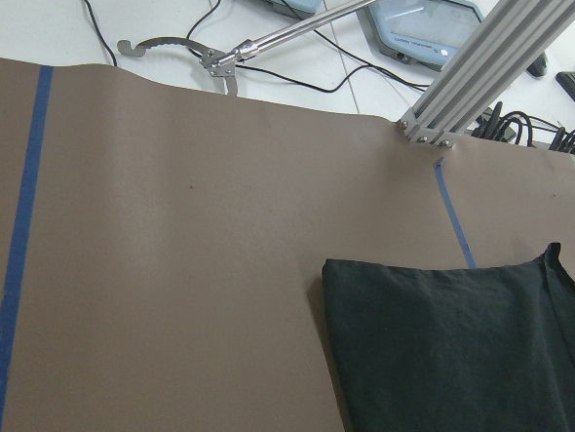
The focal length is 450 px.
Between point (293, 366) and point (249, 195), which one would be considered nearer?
point (293, 366)

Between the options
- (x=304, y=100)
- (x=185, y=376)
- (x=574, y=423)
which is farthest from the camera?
(x=304, y=100)

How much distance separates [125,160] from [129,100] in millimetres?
68

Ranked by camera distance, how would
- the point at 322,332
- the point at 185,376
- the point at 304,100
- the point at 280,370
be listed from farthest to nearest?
the point at 304,100 > the point at 322,332 > the point at 280,370 > the point at 185,376

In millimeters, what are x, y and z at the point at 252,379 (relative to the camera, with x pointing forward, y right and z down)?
(315, -24, 115)

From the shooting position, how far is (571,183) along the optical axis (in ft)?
1.994

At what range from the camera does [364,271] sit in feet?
1.293

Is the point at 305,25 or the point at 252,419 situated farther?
the point at 305,25

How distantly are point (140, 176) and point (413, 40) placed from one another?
24.72 inches

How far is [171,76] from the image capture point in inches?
23.17

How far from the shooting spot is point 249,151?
427 mm

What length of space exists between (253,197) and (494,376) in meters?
0.260

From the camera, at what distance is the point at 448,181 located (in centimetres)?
51.2

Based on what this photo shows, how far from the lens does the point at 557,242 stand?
515 mm

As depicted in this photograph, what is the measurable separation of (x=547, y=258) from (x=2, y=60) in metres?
0.566

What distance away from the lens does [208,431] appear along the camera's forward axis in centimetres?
28.7

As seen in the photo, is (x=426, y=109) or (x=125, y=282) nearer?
(x=125, y=282)

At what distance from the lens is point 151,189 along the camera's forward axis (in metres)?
0.366

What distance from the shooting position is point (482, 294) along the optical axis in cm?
43.5

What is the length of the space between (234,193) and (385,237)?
15.0 cm

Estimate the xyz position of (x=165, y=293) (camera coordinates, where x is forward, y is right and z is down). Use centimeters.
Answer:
(32.5, -8.8, 5.6)

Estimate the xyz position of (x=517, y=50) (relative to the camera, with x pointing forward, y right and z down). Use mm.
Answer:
(422, 212, -153)

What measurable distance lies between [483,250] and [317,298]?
8.29 inches
